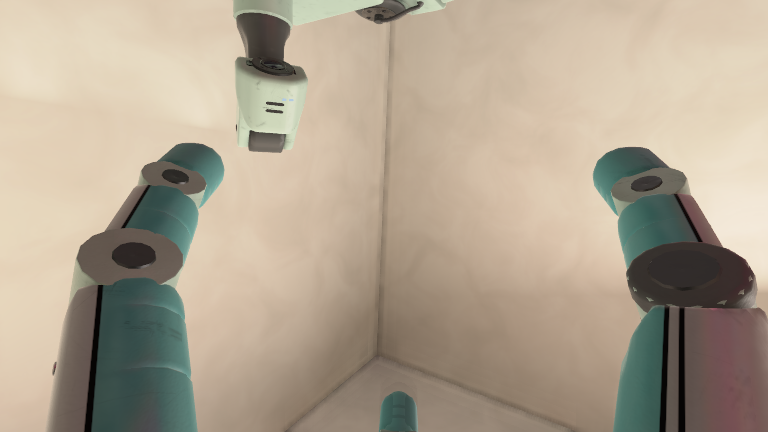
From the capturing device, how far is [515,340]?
2.448 metres

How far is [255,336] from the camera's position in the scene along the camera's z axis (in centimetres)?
190.3

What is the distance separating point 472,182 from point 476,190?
0.219 ft

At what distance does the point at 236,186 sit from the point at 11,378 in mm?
1019

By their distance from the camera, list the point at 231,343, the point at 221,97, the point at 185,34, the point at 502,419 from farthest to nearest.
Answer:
the point at 502,419 > the point at 231,343 > the point at 221,97 > the point at 185,34

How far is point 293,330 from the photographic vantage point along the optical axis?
7.079 ft

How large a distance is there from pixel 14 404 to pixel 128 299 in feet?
5.471

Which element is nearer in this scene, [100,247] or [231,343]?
[100,247]

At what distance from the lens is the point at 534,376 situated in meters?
2.404

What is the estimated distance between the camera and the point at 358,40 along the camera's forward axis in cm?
239.2

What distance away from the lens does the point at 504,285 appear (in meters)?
2.449

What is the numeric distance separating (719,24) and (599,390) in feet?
7.246

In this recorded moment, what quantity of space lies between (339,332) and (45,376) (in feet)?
5.545

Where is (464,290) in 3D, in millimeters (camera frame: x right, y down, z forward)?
(627, 581, 2614)

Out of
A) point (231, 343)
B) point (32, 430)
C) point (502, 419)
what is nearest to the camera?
point (32, 430)

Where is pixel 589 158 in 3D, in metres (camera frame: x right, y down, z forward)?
(1.284, -0.359, 2.095)

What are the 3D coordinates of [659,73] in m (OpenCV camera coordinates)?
(1.545, -0.799, 1.880)

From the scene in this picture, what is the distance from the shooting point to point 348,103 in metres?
2.375

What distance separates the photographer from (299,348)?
87.58 inches

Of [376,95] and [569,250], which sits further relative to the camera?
[376,95]

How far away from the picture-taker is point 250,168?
175.3 centimetres

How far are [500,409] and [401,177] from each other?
1.919 meters

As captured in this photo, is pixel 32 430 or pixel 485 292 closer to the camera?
pixel 32 430
